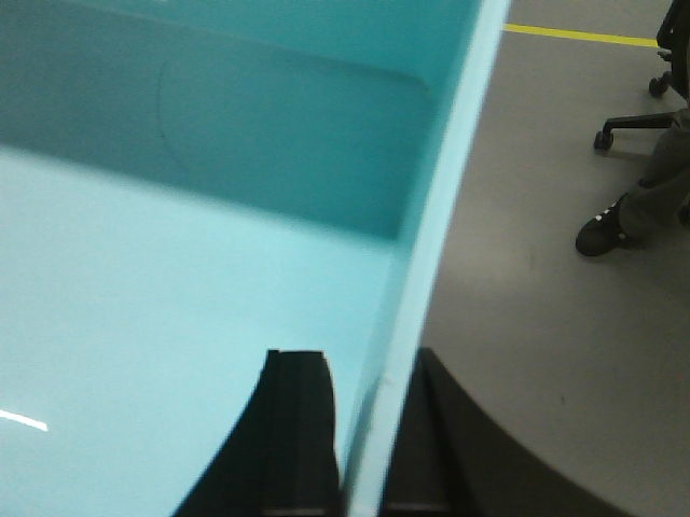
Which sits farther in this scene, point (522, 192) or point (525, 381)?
point (522, 192)

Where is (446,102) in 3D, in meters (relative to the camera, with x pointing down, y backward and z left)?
(-0.037, -0.143, -0.027)

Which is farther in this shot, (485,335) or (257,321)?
(485,335)

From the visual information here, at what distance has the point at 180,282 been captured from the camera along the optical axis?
8.06 inches

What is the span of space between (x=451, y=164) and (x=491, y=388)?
128.1 cm

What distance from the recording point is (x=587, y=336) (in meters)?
1.340

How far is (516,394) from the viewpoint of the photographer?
1.285 meters

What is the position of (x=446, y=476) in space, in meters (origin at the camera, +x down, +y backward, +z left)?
(0.034, -0.078, -0.015)

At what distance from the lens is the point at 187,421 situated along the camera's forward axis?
0.210m

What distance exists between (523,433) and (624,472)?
23.2cm

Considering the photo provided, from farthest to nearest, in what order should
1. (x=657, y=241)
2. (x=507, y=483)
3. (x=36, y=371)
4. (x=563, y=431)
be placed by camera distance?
(x=657, y=241), (x=563, y=431), (x=36, y=371), (x=507, y=483)

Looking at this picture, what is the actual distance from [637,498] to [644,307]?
0.465 meters

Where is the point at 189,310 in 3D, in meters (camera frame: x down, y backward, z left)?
(0.027, -0.206, 0.060)

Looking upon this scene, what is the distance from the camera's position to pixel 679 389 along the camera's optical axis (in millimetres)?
1306

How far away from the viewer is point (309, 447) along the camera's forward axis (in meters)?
0.085

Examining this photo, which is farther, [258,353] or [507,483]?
[258,353]

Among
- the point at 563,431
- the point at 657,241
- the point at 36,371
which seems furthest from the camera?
the point at 657,241

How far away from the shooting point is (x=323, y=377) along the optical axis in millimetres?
104

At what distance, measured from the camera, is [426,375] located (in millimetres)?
100

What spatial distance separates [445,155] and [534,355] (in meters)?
1.317

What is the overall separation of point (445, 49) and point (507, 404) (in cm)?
120.3

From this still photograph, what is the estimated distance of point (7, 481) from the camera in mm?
197

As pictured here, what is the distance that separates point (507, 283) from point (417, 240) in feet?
4.464
